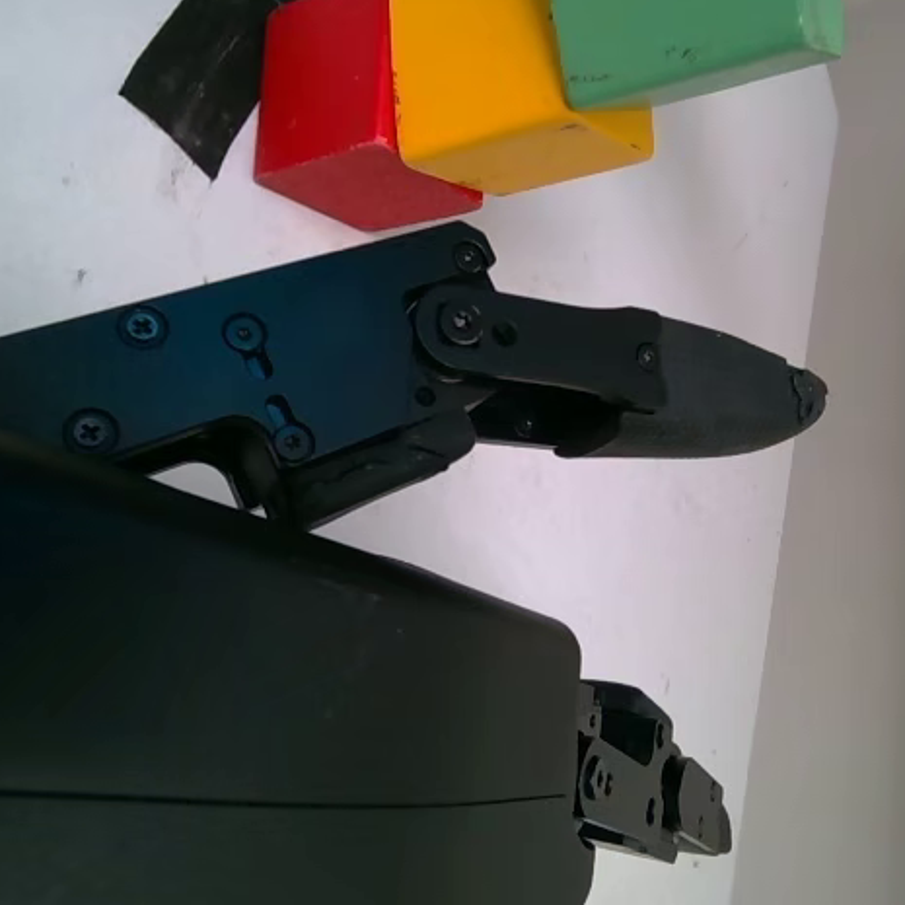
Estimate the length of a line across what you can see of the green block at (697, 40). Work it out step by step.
Real size ≈ 6.2 cm
Edges: (559, 40), (841, 40)
Size in pixels = 841 - 559 = 282 px
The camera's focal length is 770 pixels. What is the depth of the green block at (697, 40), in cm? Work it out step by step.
Depth = focal length * real size / size in pixels = 770 * 6.2 / 282 = 16.9 cm
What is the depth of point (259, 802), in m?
0.062
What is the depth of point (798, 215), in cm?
78.6
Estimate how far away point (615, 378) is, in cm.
10.1
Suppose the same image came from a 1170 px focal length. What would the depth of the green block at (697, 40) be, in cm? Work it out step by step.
Depth = focal length * real size / size in pixels = 1170 * 6.2 / 282 = 25.7 cm
